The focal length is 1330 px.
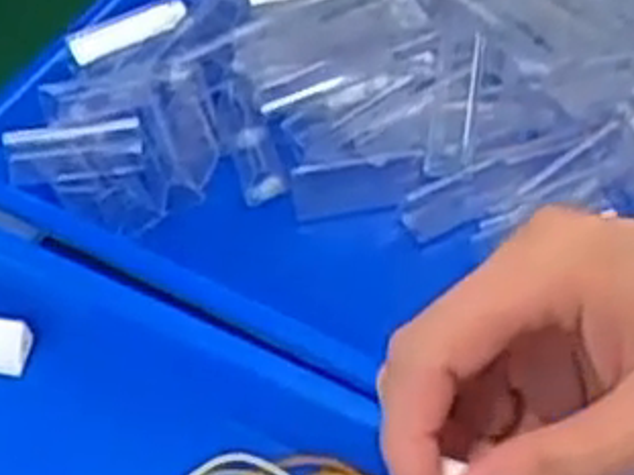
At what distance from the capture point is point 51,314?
498mm

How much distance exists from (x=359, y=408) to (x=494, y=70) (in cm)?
16.1

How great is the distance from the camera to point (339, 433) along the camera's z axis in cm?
45.2

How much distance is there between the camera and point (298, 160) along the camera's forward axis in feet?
1.743

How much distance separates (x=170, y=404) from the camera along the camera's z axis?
469 millimetres

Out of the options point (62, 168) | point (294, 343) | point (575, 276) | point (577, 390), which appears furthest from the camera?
point (62, 168)

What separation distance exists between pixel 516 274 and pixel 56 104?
27.6 cm

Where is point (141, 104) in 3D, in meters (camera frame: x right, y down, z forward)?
(-0.074, -0.056, 0.565)

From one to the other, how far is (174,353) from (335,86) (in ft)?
0.430

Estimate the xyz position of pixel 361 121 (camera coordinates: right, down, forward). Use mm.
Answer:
(18, -46, 534)

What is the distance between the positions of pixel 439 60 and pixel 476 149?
40 mm

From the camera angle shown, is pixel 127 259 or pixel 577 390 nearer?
pixel 577 390

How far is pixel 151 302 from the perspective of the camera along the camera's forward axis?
479 millimetres

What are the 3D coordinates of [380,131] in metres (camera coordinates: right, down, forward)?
(0.025, -0.042, 0.532)

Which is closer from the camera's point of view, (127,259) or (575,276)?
(575,276)

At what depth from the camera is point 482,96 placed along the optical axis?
0.535 meters

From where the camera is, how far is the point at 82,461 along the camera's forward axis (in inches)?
18.54

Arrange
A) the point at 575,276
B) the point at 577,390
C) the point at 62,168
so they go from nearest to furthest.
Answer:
the point at 575,276 < the point at 577,390 < the point at 62,168

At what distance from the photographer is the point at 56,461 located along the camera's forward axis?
47.3 cm

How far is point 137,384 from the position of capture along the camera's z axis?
0.477 meters

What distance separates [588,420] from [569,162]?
21.0 cm

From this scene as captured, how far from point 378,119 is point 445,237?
5.5 centimetres
